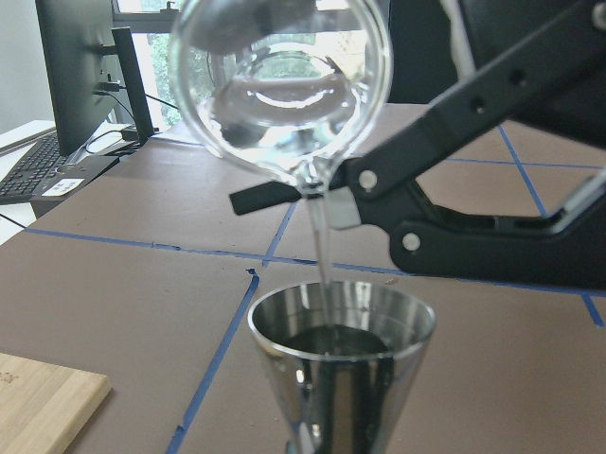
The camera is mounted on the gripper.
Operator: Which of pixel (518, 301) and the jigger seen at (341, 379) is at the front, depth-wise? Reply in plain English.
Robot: Out of pixel (518, 301) and the jigger seen at (341, 379), closest to the camera is the jigger seen at (341, 379).
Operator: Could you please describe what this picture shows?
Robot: A black gripper is pouring clear liquid from a clear container into a shiny metal cup above a brown surface marked with blue tape, with a monitor and keyboard in the background.
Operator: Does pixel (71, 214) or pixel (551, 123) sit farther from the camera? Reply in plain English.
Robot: When pixel (71, 214) and pixel (551, 123) are compared by camera distance, the farther is pixel (71, 214).
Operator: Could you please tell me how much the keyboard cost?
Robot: I'm sorry, but the keyboard's price can't be determined from the photo.
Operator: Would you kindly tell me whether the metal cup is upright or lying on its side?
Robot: The metal cup is upright.
